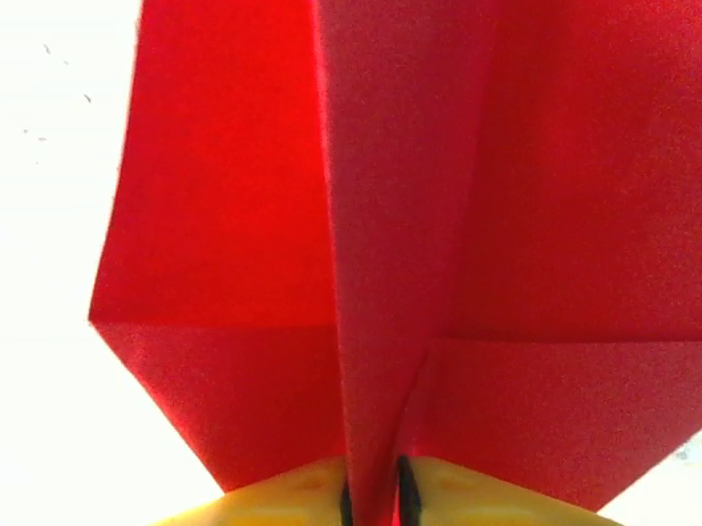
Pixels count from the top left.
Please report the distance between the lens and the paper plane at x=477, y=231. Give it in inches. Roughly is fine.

roughly 4 in

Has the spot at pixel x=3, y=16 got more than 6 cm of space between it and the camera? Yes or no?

yes

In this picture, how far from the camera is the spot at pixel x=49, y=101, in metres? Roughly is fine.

roughly 0.10 m

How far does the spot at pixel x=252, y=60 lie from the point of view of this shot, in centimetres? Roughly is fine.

roughly 9 cm

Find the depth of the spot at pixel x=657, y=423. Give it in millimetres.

roughly 80 mm

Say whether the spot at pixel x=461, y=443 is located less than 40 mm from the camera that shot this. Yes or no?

no

